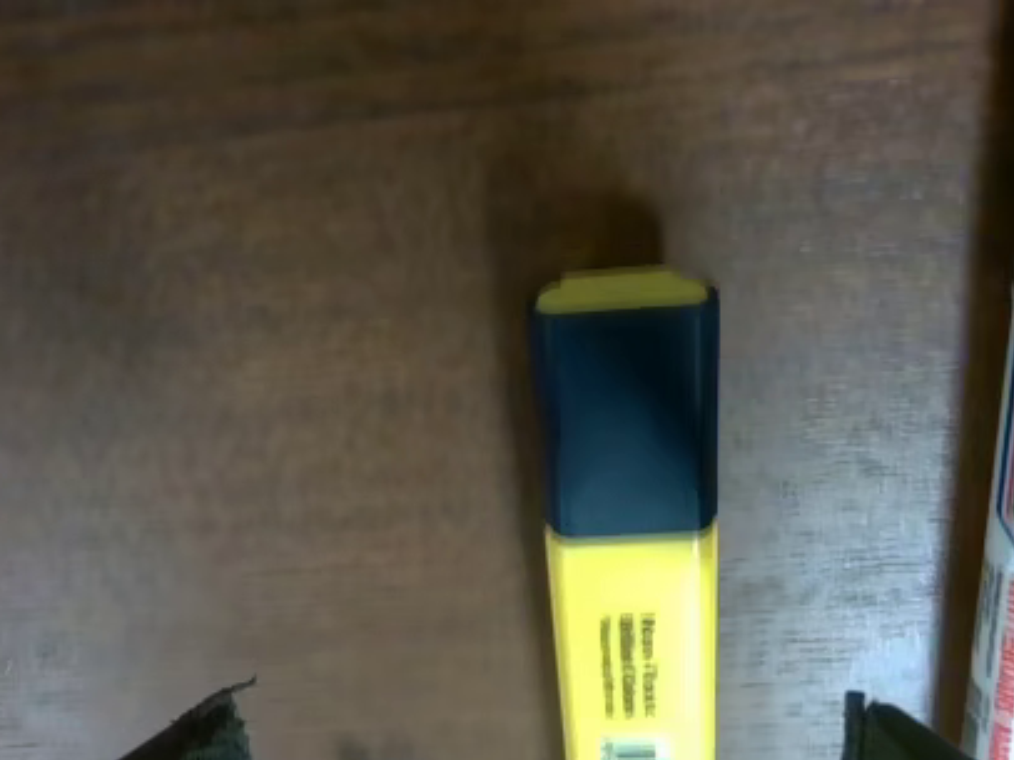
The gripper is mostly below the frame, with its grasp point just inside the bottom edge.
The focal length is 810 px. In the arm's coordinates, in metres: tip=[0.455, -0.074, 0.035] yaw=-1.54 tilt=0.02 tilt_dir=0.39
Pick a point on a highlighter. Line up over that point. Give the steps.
Highlighter: pixel (629, 599)
Spot straight below the gripper: (554, 606)
Gap right in the image ≈ 0.011 m
Gap up in the image ≈ 0.002 m
Image right, in the arm's axes = (cos(yaw), sin(yaw)) = (cos(-1.54), sin(-1.54)) = (0.031, -1.000)
Image up, in the arm's axes = (-sin(yaw), cos(yaw)) = (1.000, 0.031)
Move = gap right × image right + gap up × image up = 0.011 × (0.031, -1.000) + 0.002 × (1.000, 0.031) = (0.002, -0.011) m
Target = tip + move = (0.455, -0.074) + (0.002, -0.011) = (0.457, -0.085) m
Distance to move = √(0.002² + (-0.011)²) = 0.011 m
Lined up before moving (within 0.02 m)? 0.011 < 0.02, so yes
